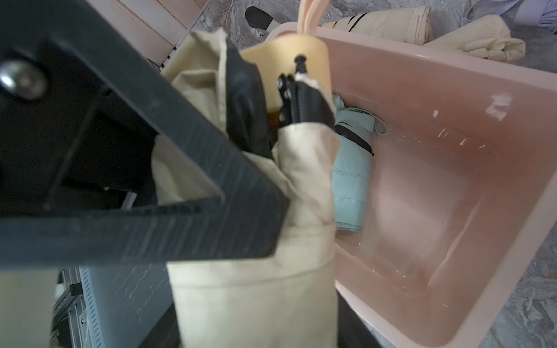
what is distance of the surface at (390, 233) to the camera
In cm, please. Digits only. 32.5
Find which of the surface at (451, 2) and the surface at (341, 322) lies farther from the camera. surface at (451, 2)
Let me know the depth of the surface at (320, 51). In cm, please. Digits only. 7.2
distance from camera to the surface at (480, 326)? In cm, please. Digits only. 16.7
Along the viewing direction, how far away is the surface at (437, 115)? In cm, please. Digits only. 28.0
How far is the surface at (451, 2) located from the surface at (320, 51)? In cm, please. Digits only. 40.9
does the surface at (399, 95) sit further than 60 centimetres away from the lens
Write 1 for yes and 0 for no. 0
